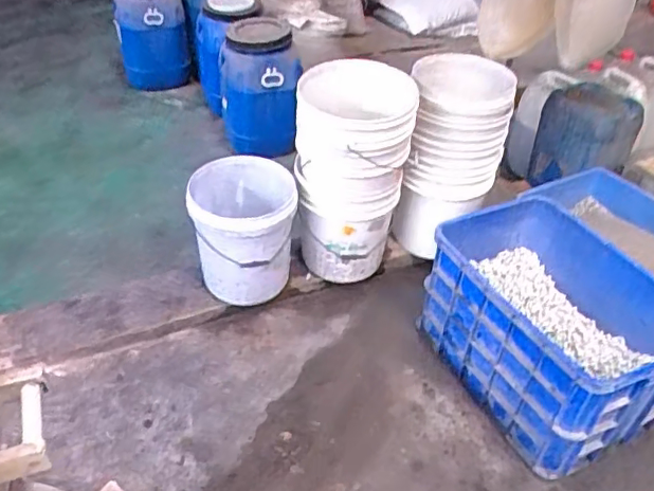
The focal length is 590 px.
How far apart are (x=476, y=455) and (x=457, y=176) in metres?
0.808

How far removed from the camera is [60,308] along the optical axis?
1.741 metres

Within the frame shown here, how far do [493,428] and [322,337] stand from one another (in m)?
0.550

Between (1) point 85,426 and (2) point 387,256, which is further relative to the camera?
(2) point 387,256

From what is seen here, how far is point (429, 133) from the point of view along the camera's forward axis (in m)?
1.724

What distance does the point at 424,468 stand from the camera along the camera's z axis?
4.829 ft

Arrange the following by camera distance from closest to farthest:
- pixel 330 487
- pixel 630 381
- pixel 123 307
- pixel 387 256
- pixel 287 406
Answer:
pixel 630 381
pixel 330 487
pixel 287 406
pixel 123 307
pixel 387 256

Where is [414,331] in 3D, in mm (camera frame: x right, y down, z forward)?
(269, 266, 1815)

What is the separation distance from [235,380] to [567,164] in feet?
4.728

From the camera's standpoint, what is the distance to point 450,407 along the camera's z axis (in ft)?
5.319

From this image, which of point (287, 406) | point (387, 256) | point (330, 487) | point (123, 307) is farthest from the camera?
point (387, 256)

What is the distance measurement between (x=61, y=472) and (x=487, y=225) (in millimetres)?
1318

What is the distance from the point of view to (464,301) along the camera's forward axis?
5.253 ft

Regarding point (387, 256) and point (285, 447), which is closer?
point (285, 447)

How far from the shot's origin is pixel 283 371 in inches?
67.38

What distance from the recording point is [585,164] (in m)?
2.155

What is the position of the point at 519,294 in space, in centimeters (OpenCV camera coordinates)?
(61.0, 15.6, 187.2)

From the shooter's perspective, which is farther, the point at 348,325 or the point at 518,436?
the point at 348,325

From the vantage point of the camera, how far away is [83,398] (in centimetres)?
155.7

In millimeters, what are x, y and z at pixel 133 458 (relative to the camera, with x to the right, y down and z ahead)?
(-475, 524, 1449)

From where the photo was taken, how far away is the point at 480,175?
182.1 centimetres

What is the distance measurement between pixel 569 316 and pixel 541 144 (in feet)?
2.704

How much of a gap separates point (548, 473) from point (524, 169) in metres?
1.447
